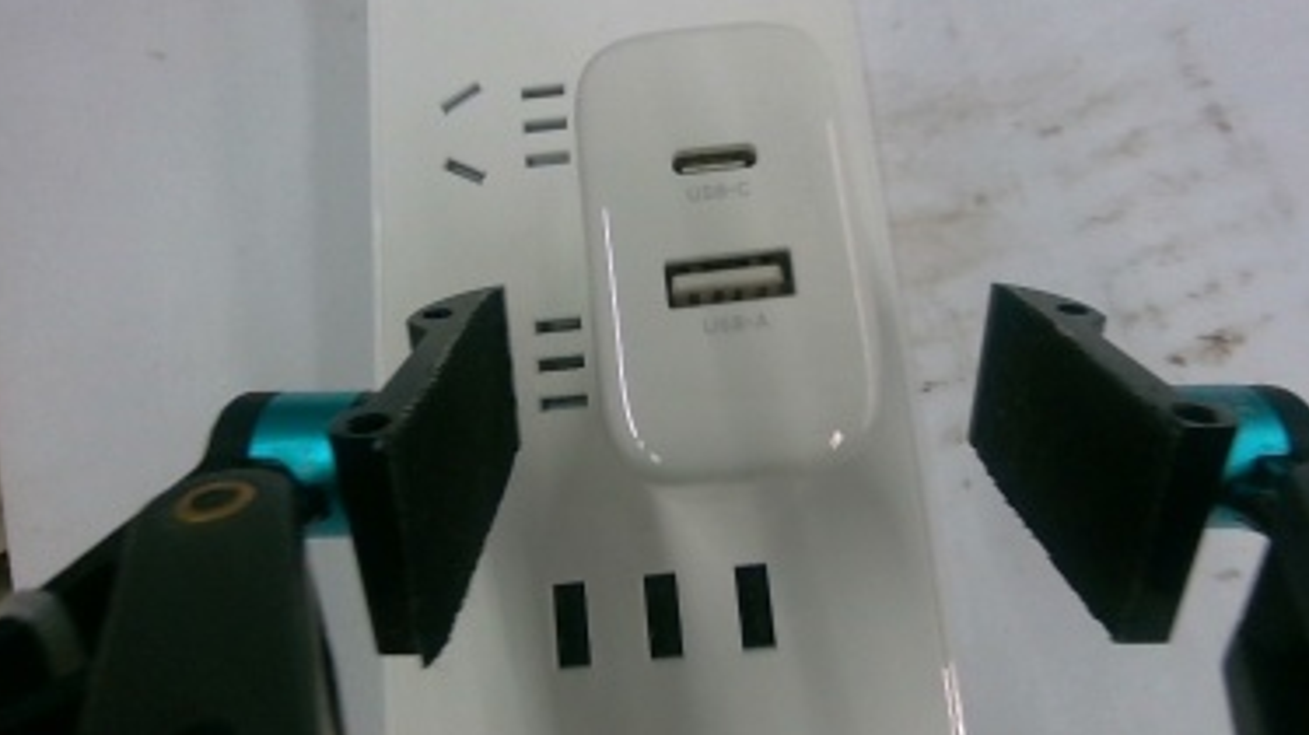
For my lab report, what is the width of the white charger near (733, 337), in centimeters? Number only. 4.5
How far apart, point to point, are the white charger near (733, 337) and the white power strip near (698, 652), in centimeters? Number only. 4.8
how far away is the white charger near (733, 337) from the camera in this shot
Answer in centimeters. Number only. 12.0
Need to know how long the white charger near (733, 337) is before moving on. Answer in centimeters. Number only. 7.6
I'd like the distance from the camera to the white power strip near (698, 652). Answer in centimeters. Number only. 11.3
